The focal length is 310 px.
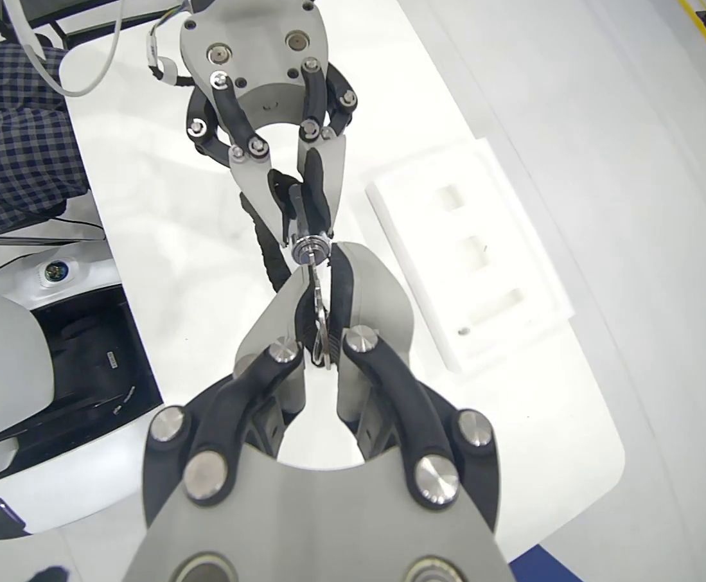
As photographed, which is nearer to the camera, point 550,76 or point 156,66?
point 156,66

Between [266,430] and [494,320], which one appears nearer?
[266,430]

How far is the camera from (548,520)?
1.543ft

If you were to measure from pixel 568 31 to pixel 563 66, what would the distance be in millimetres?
226

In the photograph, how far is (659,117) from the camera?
1.37 meters

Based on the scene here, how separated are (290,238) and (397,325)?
0.08 metres

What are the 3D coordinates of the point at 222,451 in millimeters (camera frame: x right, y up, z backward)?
(-27, -33, -63)

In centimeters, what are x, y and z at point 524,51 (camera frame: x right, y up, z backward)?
(77.0, 106.4, -125.4)

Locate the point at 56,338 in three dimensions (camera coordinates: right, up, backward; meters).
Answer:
(-0.659, -0.110, -0.625)

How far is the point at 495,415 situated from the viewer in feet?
1.55

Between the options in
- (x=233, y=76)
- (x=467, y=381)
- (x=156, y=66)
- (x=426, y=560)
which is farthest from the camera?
(x=467, y=381)

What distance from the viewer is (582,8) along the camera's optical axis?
1.34 metres

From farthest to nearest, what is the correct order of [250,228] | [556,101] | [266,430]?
[556,101] → [250,228] → [266,430]

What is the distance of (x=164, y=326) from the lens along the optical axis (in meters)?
0.41

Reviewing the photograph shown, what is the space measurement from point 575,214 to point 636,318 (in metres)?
0.48

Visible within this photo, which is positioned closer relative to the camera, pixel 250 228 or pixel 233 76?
pixel 233 76

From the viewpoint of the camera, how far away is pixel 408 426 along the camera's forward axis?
0.07 metres

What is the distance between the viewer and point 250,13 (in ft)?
0.44

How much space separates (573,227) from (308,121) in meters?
1.42

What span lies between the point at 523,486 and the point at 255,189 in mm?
556

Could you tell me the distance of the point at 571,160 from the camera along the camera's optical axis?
1.25m

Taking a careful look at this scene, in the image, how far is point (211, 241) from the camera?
16.72 inches

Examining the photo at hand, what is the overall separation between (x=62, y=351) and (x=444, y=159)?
2.860 ft
